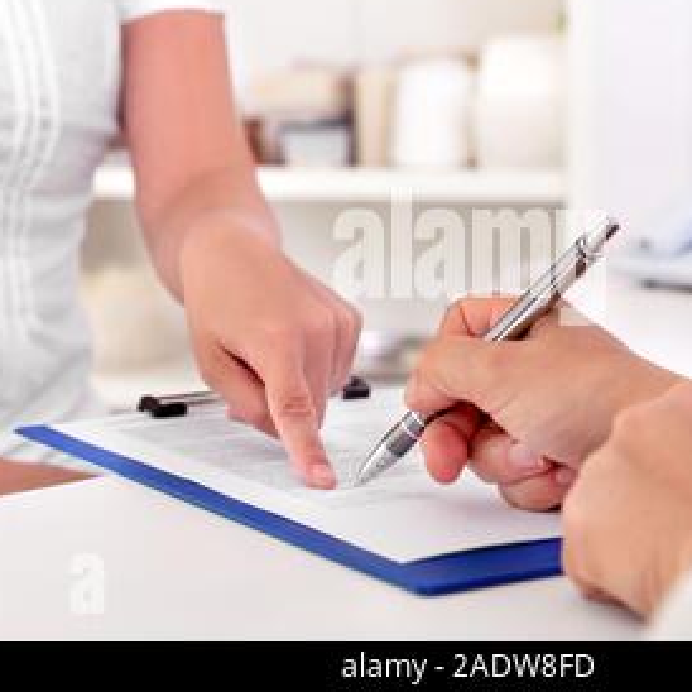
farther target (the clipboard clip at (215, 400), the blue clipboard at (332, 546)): clipboard clip
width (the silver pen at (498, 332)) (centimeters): 1
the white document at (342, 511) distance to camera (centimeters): 89
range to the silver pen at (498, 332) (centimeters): 93
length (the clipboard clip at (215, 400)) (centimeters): 10
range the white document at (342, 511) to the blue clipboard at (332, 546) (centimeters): 5
